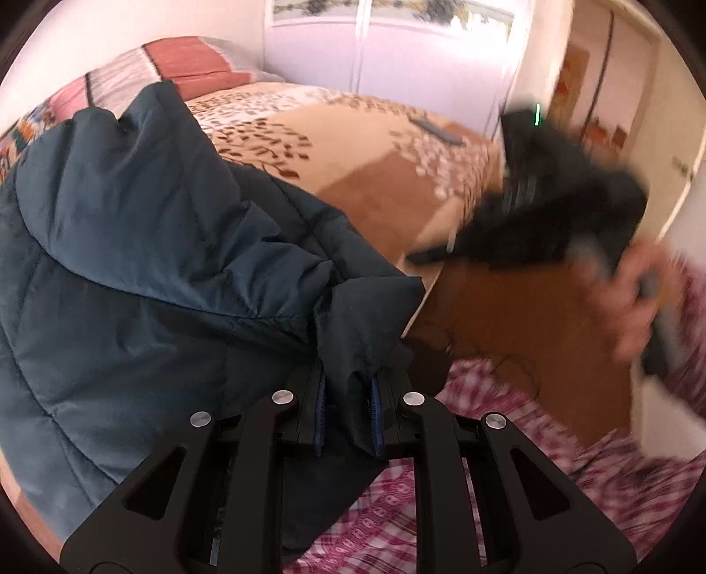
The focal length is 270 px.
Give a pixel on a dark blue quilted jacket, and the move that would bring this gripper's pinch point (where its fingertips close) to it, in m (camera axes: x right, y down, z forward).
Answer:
[145, 247], offset (-0.128, -0.057, 0.003)

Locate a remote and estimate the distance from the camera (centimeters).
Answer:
(437, 127), 64.9 centimeters

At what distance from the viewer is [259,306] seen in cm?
13.1

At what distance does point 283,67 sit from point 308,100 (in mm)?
1350

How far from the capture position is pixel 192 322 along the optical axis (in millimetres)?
139

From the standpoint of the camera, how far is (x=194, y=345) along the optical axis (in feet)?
0.434

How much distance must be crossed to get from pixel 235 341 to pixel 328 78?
1921mm

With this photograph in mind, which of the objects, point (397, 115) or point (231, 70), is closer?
point (397, 115)

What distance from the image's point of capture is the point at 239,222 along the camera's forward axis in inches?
5.40

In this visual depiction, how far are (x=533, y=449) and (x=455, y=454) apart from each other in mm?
25

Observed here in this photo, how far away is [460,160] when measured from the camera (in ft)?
1.629

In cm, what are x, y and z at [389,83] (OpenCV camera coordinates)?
(25.3, -122.7, 131.6)

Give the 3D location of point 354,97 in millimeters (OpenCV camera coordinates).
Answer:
(21, -633, 769)

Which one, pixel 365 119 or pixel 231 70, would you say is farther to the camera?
pixel 231 70

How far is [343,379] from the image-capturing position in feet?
0.306

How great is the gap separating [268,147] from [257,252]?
1.208 feet

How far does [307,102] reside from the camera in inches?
26.25

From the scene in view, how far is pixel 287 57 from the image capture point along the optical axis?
4.662ft

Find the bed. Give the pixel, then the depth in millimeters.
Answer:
(375, 145), 465 millimeters

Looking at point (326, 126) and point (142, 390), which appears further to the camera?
point (326, 126)
